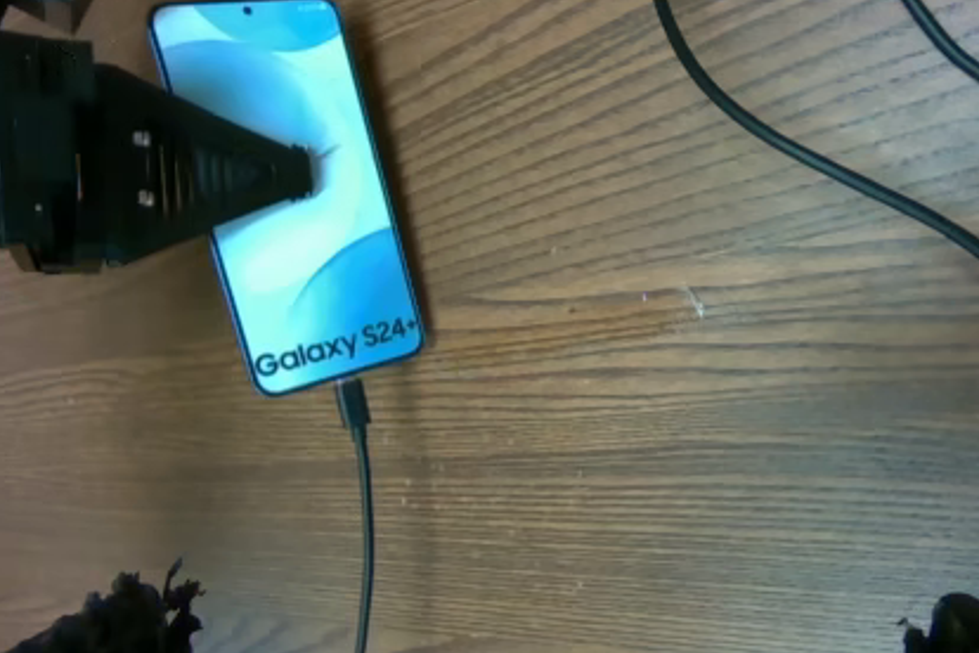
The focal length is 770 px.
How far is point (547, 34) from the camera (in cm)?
30.7
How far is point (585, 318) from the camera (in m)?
0.32
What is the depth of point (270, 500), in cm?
42.1
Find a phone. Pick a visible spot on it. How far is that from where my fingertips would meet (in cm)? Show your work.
Where the fingertips would meet: at (564, 631), depth ≈ 9.5 cm
Phone: at (254, 57), depth ≈ 30.7 cm
Ahead = object depth - fingertip depth = 30.7 - 9.5 = 21.2 cm
Right of the fingertips ≈ -12.5 cm
Down from the fingertips ≈ -15.2 cm
Distance = sqrt(ahead^2 + right^2 + down^2) = sqrt(21.2^2 + (-12.5)^2 + (-15.2)^2) = 28.9 cm
